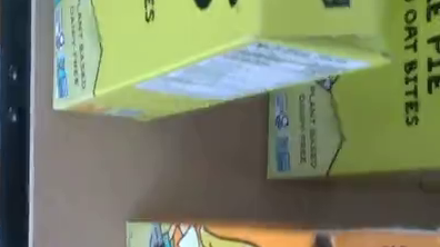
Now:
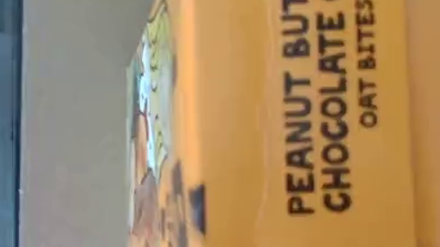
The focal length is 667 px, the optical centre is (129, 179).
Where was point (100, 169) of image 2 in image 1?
out of view
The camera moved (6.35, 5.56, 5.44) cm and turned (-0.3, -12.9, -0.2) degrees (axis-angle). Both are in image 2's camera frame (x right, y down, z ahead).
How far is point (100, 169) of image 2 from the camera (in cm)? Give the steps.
Same point in image 1: out of view, so can't triangulate
Depth ≈ 25.5 cm
